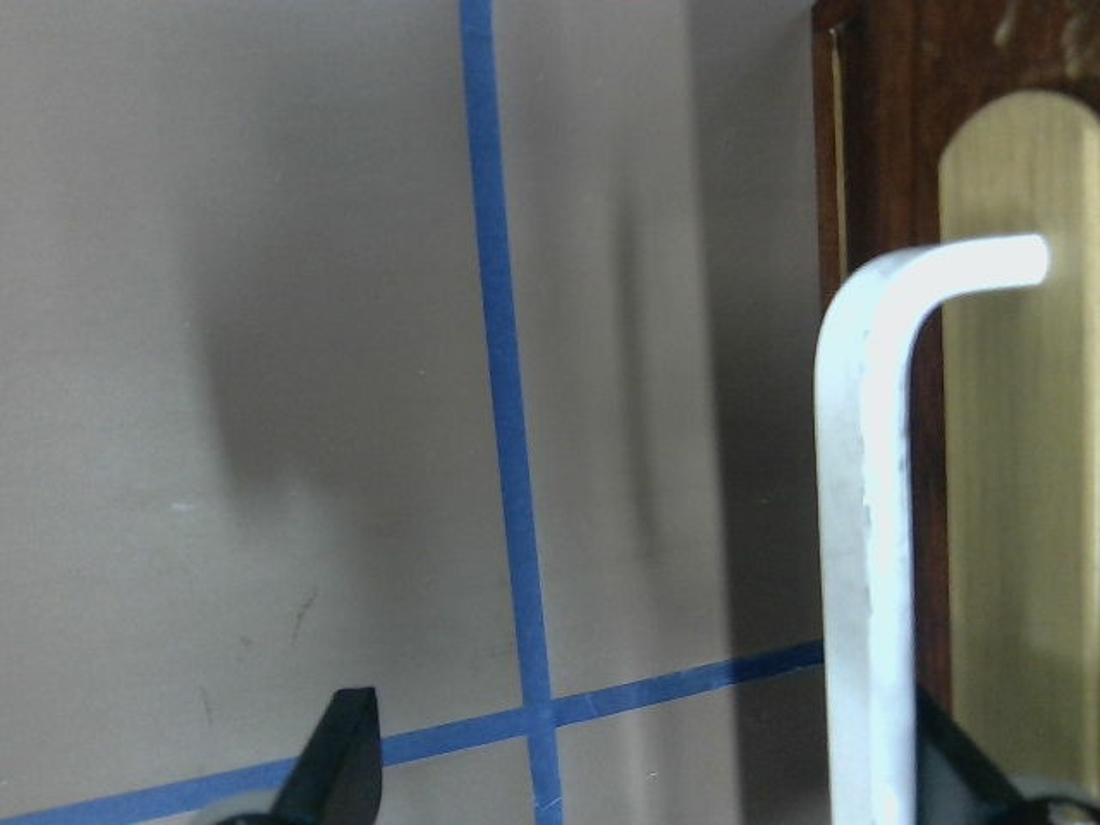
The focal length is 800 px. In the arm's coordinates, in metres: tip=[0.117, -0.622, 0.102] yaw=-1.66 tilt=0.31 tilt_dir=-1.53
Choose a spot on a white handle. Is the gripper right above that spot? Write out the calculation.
White handle: at (861, 516)
Where the gripper would land: (497, 568)
Gap right in the picture ≈ 0.031 m
Gap up in the picture ≈ 0.042 m
Picture right, in the arm's axes = (cos(yaw), sin(yaw)) = (cos(-1.66), sin(-1.66)) = (-0.089, -0.996)
Picture up, in the arm's axes = (-sin(yaw), cos(yaw)) = (0.996, -0.089)
Move = gap right × picture right + gap up × picture up = 0.031 × (-0.089, -0.996) + 0.042 × (0.996, -0.089) = (0.039, -0.035) m
Goal = tip + move = (0.117, -0.622) + (0.039, -0.035) = (0.156, -0.657) m
Length of the move = √(0.039² + (-0.035)²) = 0.052 m
Lined up (within 0.02 m)? 0.052 ≥ 0.02, so no
